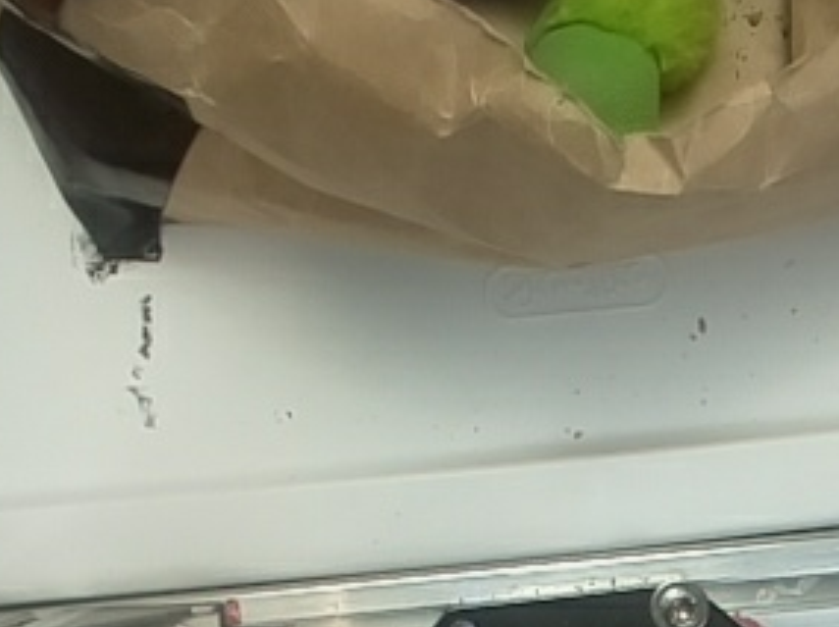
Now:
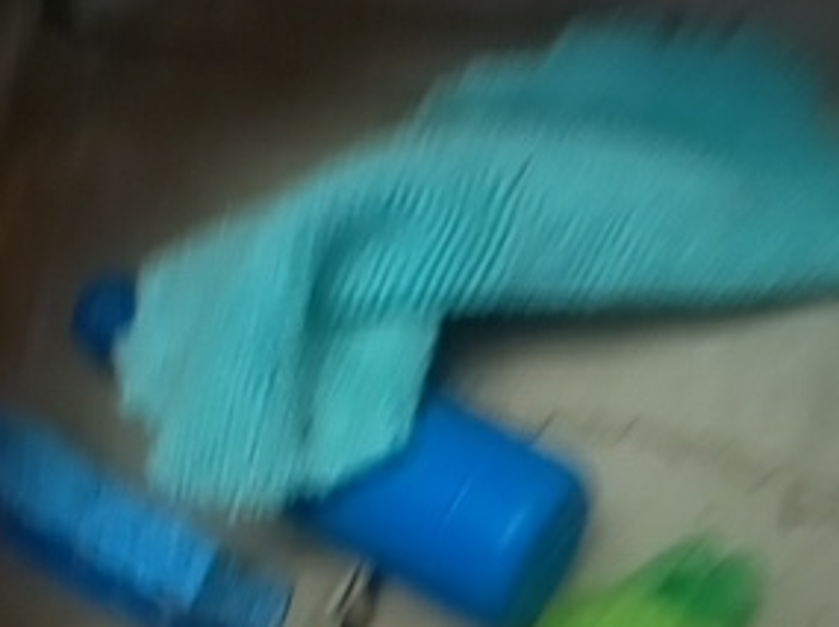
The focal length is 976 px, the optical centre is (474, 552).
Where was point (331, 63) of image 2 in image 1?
out of view
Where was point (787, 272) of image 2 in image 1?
out of view
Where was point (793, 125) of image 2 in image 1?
out of view
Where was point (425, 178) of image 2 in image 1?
out of view
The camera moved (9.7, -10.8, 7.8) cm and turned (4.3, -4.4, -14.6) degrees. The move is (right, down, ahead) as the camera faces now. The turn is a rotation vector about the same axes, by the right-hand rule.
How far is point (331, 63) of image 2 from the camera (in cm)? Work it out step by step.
Match in image 1: out of view, so can't triangulate
Estimated depth ≈ 20.8 cm
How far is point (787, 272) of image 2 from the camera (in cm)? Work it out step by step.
Match in image 1: out of view, so can't triangulate
Estimated depth ≈ 18.8 cm
